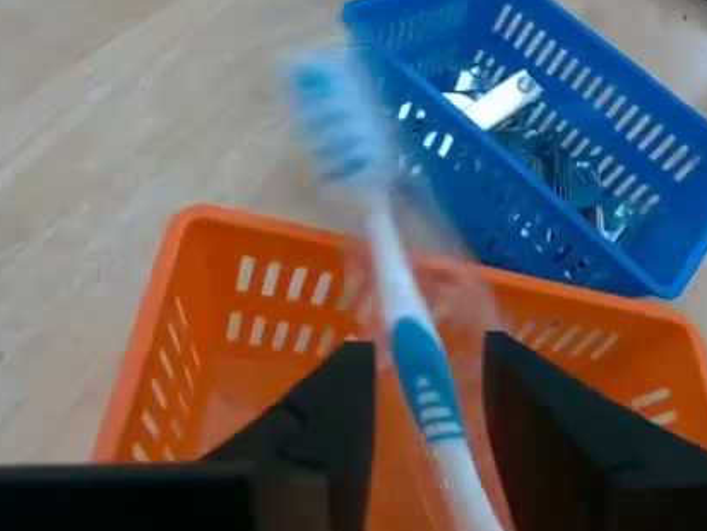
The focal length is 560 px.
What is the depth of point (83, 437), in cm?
15.7
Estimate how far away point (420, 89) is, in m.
0.194
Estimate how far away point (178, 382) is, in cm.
14.4
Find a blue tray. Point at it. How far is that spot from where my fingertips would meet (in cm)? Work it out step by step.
Where the fingertips would meet: pixel (427, 351), depth: about 11.0 cm
Blue tray: pixel (646, 144), depth: about 25.5 cm
Ahead = object depth - fingertip depth = 25.5 - 11.0 = 14.5 cm
Right of the fingertips: about 11.5 cm
Down from the fingertips: about -7.0 cm
Straight-line distance = sqrt(ahead^2 + right^2 + down^2) = sqrt(14.5^2 + 11.5^2 + (-7.0)^2) = 19.8 cm
